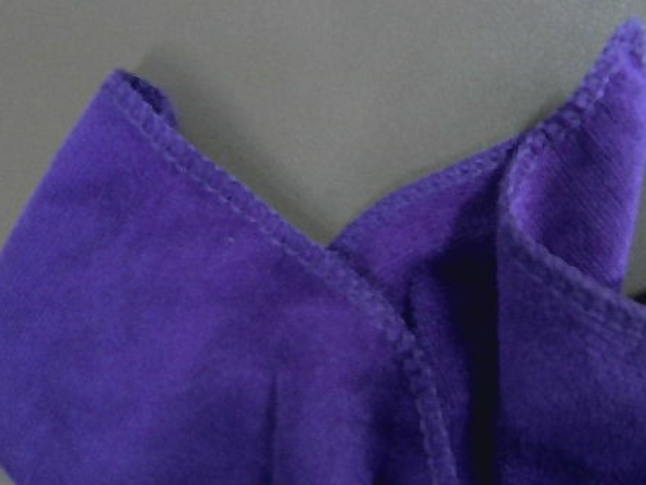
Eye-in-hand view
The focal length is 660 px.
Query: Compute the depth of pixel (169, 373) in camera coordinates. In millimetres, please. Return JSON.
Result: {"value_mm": 153}
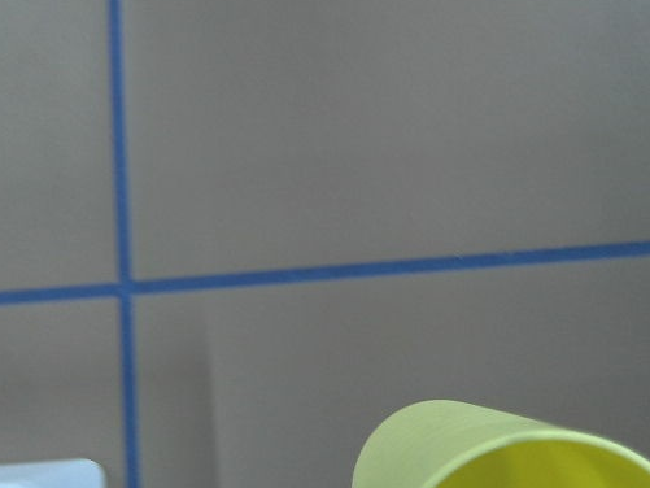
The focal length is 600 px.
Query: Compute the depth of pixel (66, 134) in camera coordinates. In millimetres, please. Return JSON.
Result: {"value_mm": 442}
